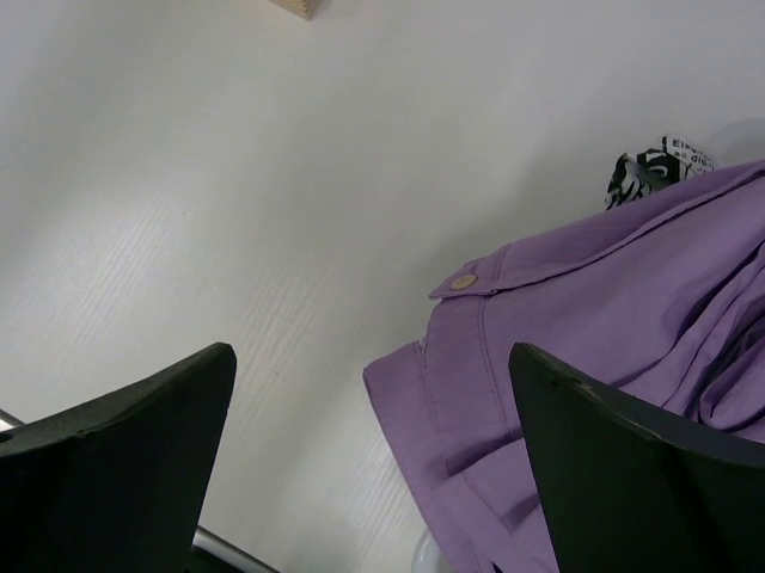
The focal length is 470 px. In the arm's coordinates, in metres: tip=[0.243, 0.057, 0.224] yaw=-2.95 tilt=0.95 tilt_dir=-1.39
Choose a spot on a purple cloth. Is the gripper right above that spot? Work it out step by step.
Purple cloth: pixel (643, 293)
Where the gripper would land: (369, 338)
Offset right in the image ≈ 0.114 m
Offset up in the image ≈ 0.023 m
Image right, in the arm's axes = (cos(yaw), sin(yaw)) = (cos(-2.95), sin(-2.95)) = (-0.982, -0.190)
Image up, in the arm's axes = (-sin(yaw), cos(yaw)) = (0.190, -0.982)
Move = offset right · image right + offset up · image up = 0.114 · (-0.982, -0.190) + 0.023 · (0.190, -0.982) = (-0.108, -0.044) m
Goal = tip + move = (0.243, 0.057) + (-0.108, -0.044) = (0.135, 0.013) m
Distance to move = √((-0.108)² + (-0.044)²) = 0.117 m
Lined up (within 0.02 m)? 0.117 ≥ 0.02, so no
